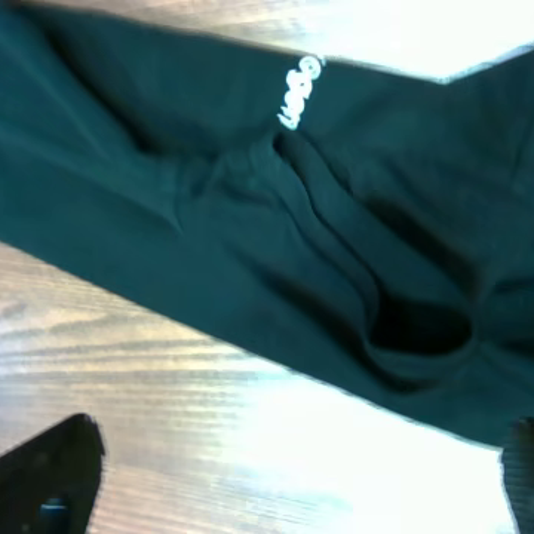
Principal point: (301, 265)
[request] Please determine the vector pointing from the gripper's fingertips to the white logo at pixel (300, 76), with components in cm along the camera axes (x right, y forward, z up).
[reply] (0.0, 14.1, 12.7)
